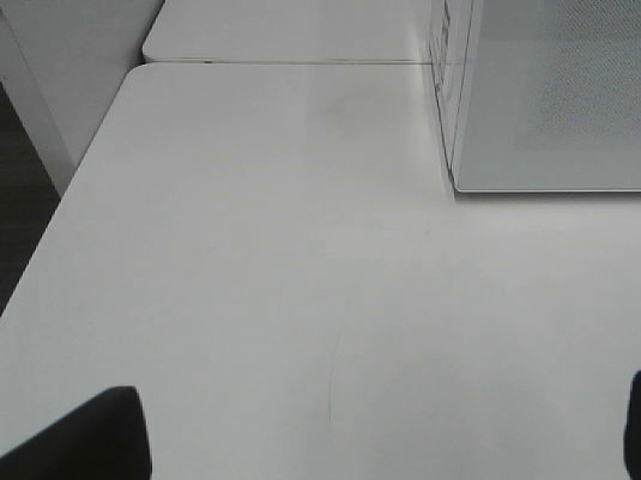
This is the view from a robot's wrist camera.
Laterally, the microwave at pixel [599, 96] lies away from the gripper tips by 17.5 cm right.
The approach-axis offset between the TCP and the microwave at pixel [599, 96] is 37.3 cm.
